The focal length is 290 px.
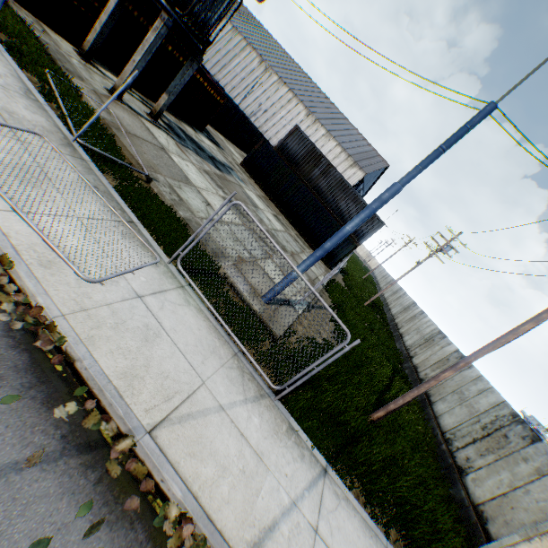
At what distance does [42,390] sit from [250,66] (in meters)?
62.0

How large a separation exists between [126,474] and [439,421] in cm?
1455

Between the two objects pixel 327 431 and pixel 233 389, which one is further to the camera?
pixel 327 431

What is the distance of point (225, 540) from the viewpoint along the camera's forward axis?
337 cm

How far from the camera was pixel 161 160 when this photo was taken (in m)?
10.7

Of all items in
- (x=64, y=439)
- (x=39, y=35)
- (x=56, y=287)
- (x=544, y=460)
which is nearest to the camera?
(x=64, y=439)

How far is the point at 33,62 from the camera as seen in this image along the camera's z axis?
8106 mm

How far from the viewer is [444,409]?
13.8m

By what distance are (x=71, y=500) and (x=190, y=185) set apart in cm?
1038

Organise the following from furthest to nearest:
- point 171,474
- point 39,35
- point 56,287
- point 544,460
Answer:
point 39,35
point 544,460
point 56,287
point 171,474

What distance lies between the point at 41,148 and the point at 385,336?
73.4ft

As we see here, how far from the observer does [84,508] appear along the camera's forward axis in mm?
2783

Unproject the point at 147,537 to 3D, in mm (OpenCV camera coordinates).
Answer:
(-1339, 2801, 3001)

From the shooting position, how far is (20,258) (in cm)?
383

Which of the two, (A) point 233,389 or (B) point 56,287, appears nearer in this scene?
(B) point 56,287

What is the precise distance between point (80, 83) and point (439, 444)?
63.2ft

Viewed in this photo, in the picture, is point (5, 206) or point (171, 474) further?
point (5, 206)

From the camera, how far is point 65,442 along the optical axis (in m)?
3.03

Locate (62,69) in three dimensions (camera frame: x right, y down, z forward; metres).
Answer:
(-6.58, -6.36, 9.07)

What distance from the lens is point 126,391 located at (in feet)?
12.1

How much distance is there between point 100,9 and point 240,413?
1625 centimetres

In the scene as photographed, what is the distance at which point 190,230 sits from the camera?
342 inches

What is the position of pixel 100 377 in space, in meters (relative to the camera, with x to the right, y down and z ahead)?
(-2.16, 1.29, 3.57)
